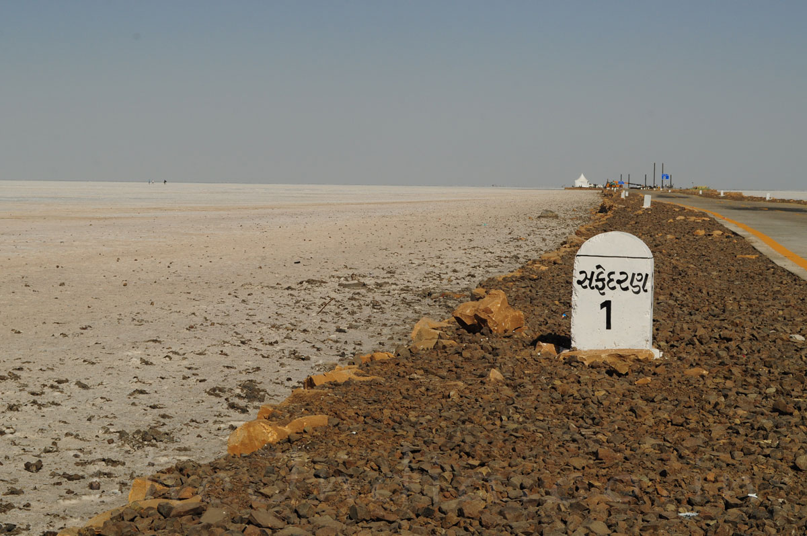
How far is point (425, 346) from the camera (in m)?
7.664
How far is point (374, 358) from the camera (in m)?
7.418
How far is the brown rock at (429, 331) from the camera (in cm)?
804.7
